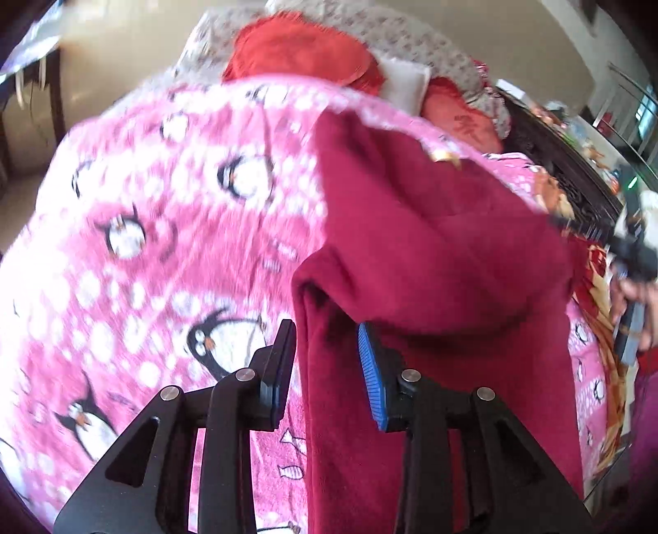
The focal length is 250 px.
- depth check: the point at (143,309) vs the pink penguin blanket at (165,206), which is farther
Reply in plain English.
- Between the point at (143,309) and the pink penguin blanket at (165,206), the more distant from the lens is the pink penguin blanket at (165,206).
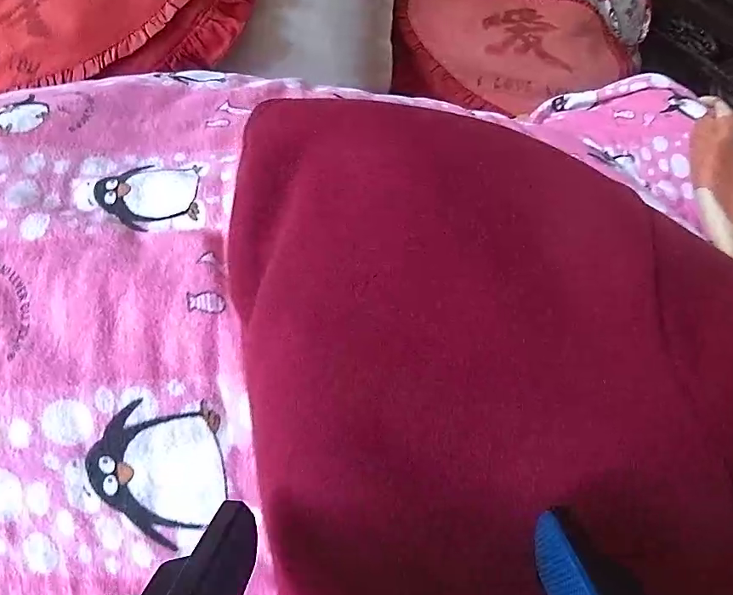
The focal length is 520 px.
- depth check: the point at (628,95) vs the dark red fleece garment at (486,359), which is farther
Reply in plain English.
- Between the point at (628,95) and the dark red fleece garment at (486,359), the more distant from the lens is the point at (628,95).
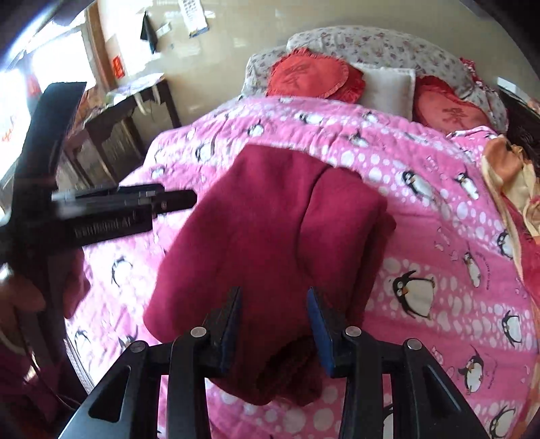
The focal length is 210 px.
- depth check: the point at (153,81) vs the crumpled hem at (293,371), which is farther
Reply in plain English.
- Between the point at (153,81) and the crumpled hem at (293,371), the more distant from the lens is the point at (153,81).
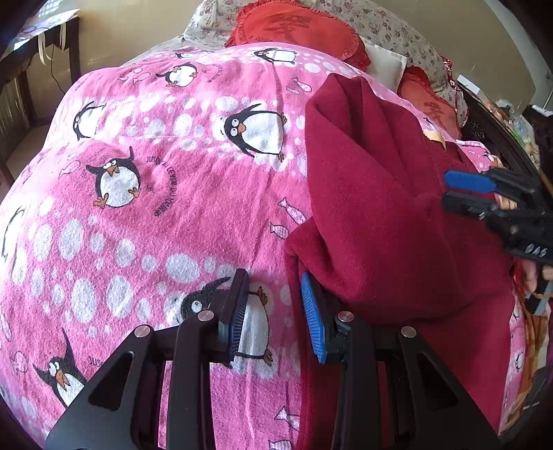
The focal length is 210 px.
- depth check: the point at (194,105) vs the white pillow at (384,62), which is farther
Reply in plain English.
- Between the point at (194,105) and the white pillow at (384,62), the more distant from the lens is the white pillow at (384,62).
